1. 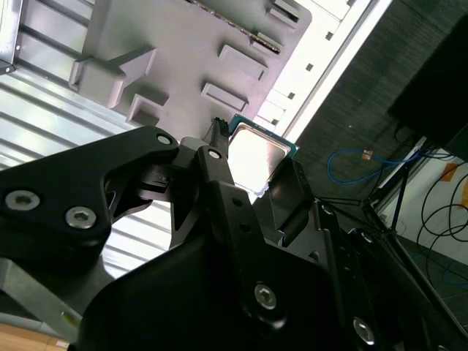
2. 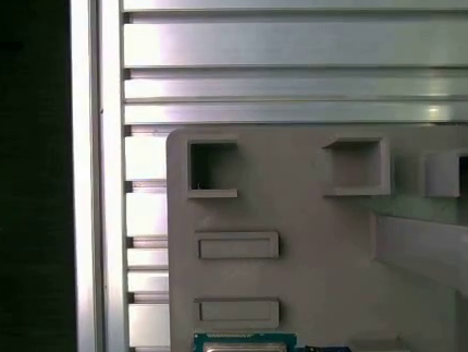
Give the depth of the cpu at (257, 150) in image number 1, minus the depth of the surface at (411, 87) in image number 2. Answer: -167 millimeters
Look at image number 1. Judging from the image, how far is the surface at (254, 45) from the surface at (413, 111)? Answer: 1088 millimeters
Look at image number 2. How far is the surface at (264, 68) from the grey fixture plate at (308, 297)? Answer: 165 millimeters
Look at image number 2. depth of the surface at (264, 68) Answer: 314 millimeters
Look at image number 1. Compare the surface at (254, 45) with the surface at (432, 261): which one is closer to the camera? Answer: The surface at (254, 45)
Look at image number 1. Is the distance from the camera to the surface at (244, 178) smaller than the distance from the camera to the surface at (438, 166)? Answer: Yes
